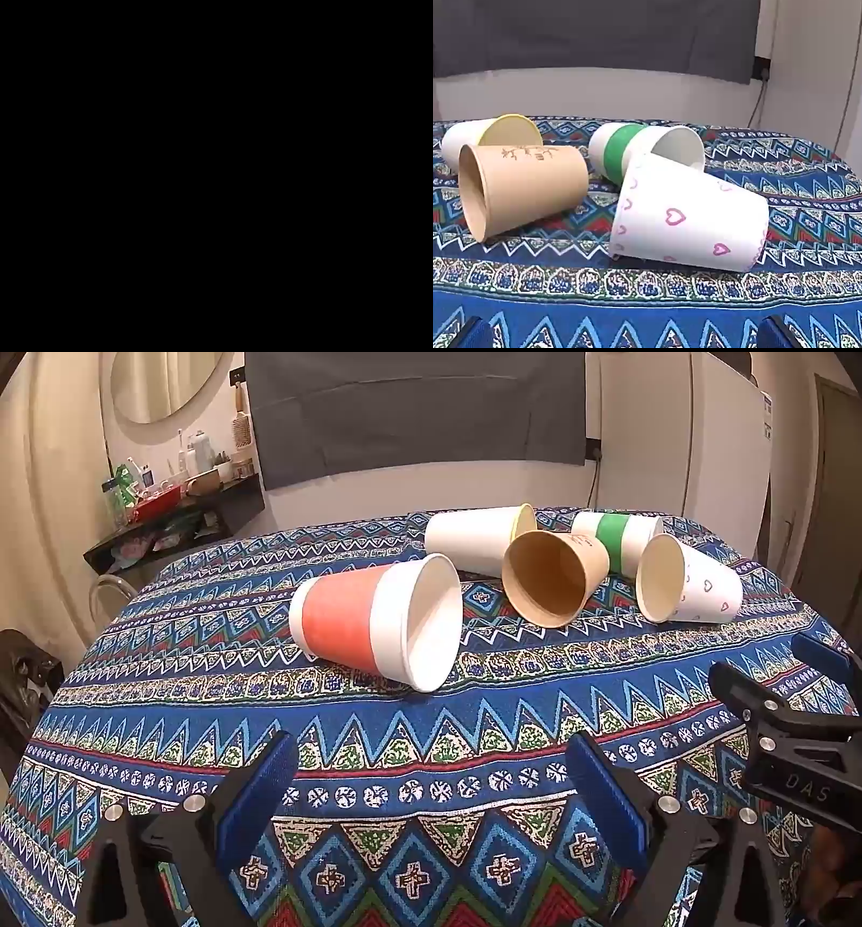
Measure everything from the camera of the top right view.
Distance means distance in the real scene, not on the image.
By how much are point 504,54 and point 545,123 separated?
0.71 meters

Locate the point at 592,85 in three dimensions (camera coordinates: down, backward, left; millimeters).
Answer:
(-309, -1091, 184)

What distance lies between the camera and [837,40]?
74.7 centimetres

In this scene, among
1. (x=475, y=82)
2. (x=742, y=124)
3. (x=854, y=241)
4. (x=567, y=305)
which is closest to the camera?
(x=567, y=305)

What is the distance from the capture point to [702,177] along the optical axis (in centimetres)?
20.0

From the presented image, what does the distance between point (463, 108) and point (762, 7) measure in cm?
114.4

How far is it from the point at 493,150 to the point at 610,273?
11.4 cm

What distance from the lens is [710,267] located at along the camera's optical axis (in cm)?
21.9

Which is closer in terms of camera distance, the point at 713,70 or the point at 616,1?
the point at 616,1

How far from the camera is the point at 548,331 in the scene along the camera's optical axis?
15.3 centimetres

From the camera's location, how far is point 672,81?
112.5 cm

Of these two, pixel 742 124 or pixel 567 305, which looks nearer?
pixel 567 305

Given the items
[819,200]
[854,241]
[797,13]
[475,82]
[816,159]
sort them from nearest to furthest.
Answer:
[854,241] < [819,200] < [816,159] < [797,13] < [475,82]

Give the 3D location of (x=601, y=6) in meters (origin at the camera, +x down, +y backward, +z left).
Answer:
(-0.559, -0.976, 0.138)

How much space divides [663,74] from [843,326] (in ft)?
3.40

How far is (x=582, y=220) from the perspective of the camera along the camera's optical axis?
256 millimetres

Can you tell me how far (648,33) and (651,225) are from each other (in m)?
0.99

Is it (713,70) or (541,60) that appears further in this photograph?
(713,70)

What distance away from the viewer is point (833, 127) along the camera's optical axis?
0.79m

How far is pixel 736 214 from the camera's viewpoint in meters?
0.19

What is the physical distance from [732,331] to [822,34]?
0.95m

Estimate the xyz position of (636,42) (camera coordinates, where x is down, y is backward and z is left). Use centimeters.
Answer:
(-44.7, -104.6, 3.0)

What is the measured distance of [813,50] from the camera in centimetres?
86.6
